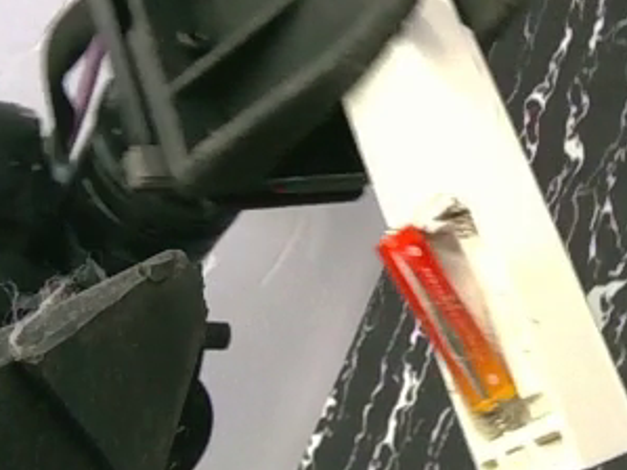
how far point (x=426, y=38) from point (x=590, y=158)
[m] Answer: I'd say 0.495 meters.
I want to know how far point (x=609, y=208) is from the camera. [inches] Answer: 24.4 inches from the camera.
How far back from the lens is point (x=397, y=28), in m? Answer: Roughly 0.191 meters from the viewpoint.
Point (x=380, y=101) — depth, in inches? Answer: Somewhere near 7.9 inches.
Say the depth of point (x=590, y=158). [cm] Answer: Point (x=590, y=158) sits about 65.5 centimeters away.
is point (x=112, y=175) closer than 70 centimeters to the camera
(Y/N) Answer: Y
